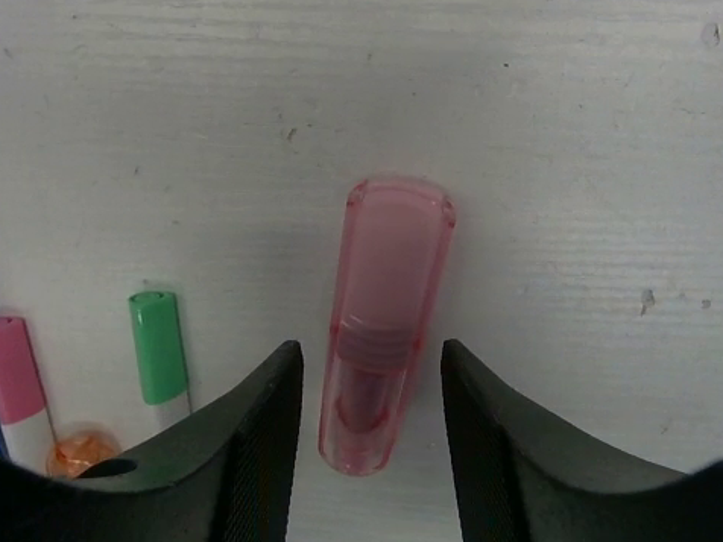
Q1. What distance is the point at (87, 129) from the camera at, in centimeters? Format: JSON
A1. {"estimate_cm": 15.9}

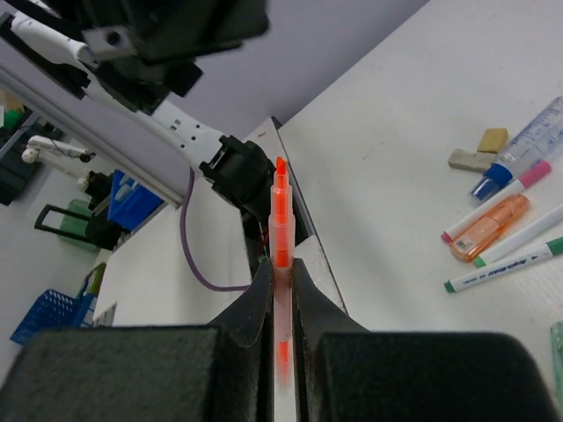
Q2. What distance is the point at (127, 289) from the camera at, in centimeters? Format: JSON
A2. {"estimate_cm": 78.1}

